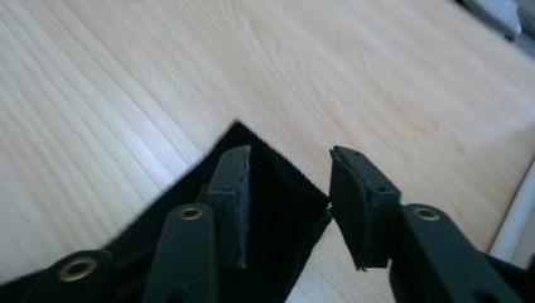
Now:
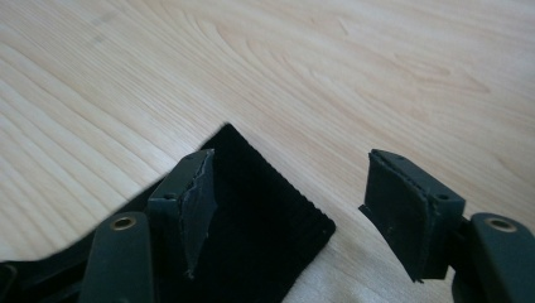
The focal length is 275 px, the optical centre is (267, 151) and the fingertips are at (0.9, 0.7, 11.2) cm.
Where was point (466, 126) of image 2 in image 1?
[440, 178]
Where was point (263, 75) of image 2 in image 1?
[285, 83]
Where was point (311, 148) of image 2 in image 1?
[314, 162]
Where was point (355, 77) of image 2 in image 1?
[363, 109]
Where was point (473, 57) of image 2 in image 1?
[460, 119]
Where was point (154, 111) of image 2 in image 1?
[181, 90]
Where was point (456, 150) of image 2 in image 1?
[428, 197]
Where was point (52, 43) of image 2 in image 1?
out of view
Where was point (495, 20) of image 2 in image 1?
[484, 92]
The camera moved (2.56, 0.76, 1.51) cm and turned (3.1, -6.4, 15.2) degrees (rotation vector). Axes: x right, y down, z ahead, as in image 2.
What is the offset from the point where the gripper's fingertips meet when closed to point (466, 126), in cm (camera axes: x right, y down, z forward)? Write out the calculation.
In image 1: (440, 178)
Lens distortion: small
Corrected for the turn = (440, 178) rotated by (-3.1, 6.4, -15.2) degrees = (490, 141)
Shift in x = 490 − 466 = 24 px
Pixels from centre = 490 − 267 = 223 px
Depth = (focal length × move right − pixels from centre × move ahead) ÷ shift = (275 × 2.56 − 223 × 1.51) ÷ 24 = (704 − 336.73) ÷ 24 = 367.27 ÷ 24 = 15.3 cm
Right of the camera = (x − centre x) × depth ÷ focal length = (466 − 267) × 15.3 ÷ 275 = 11.1 cm
Down from the camera = (y − centre y) × depth ÷ focal length = (126 − 151) × 15.3 ÷ 275 = -1.4 cm
From the fingertips = (right, down, depth) − fingertips = (11.1, -1.4, 15.3) − (0.9, 0.7, 11.2) = (10.2, -2.1, 4.1) cm
Would the fingertips close on that exact spot? no
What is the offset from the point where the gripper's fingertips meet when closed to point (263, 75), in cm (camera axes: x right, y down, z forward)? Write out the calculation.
In image 1: (285, 83)
Lens distortion: small
Corrected for the turn = (285, 83) rotated by (-3.1, 6.4, -15.2) degrees = (299, 91)
Shift in x = 299 − 263 = 36 px
Pixels from centre = 299 − 267 = 32 px
Depth = (focal length × move right − pixels from centre × move ahead) ÷ shift = (275 × 2.56 − 32 × 1.51) ÷ 36 = (704 − 48.32) ÷ 36 = 655.68 ÷ 36 = 18.2 cm
Right of the camera = (x − centre x) × depth ÷ focal length = (263 − 267) × 18.2 ÷ 275 = -0.3 cm
Down from the camera = (y − centre y) × depth ÷ focal length = (75 − 151) × 18.2 ÷ 275 = -5.0 cm
From the fingertips = (right, down, depth) − fingertips = (-0.3, -5.0, 18.2) − (0.9, 0.7, 11.2) = (-1.2, -5.7, 7.0) cm
Would the fingertips close on that exact spot? no
